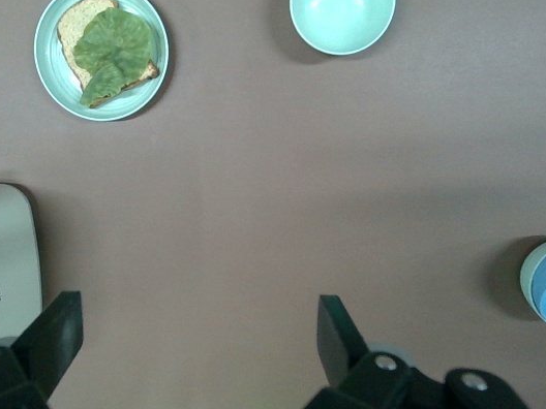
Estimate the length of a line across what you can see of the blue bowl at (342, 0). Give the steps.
Physical span ≈ 13.7 cm
Opposite edges: (290, 1), (395, 1)
Apparent span = 395 - 290 = 105 px
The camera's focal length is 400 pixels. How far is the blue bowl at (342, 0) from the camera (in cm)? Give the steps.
Distance = focal length · physical span / apparent span = 400 · 13.7 / 105 = 52.2 cm
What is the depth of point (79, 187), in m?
0.63
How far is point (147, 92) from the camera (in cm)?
59.2
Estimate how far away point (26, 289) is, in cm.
60.2
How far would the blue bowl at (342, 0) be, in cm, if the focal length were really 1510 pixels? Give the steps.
Distance = focal length · physical span / apparent span = 1510 · 13.7 / 105 = 197.0 cm
